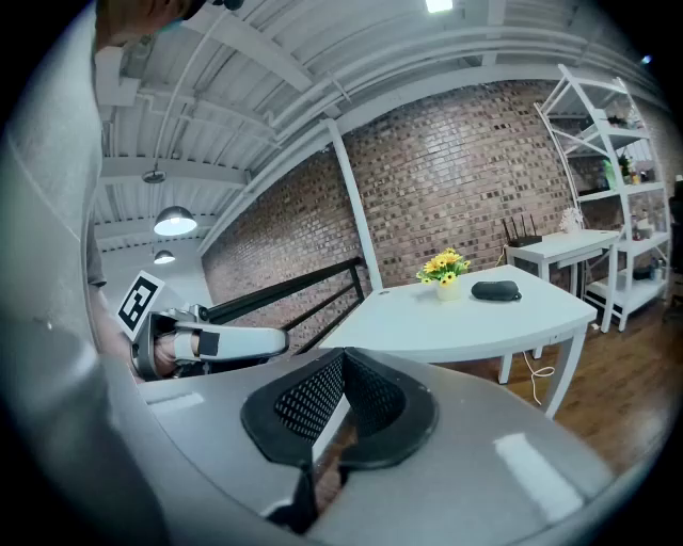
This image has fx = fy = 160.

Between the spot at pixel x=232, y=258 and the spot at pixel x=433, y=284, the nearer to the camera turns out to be the spot at pixel x=433, y=284.
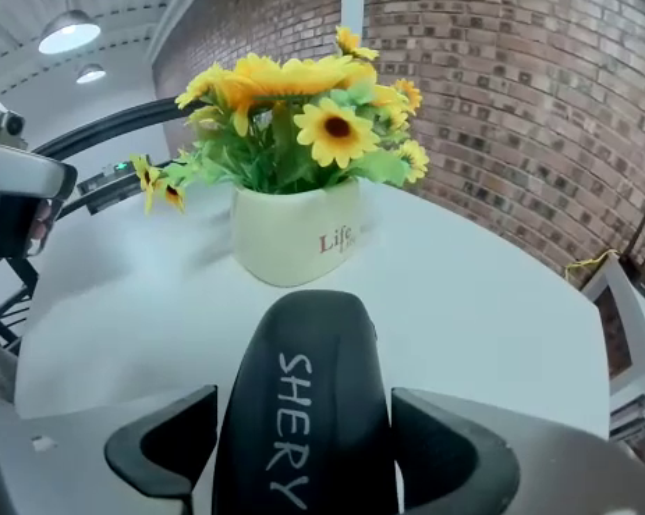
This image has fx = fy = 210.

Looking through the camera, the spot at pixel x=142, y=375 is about 11cm away.
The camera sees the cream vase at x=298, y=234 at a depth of 17cm.
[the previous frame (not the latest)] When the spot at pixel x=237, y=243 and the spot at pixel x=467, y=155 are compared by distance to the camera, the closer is the spot at pixel x=467, y=155.
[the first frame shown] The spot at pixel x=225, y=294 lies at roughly 366cm from the camera.
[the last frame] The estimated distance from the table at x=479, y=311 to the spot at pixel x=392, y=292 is 9cm.
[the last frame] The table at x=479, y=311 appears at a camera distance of 17cm.
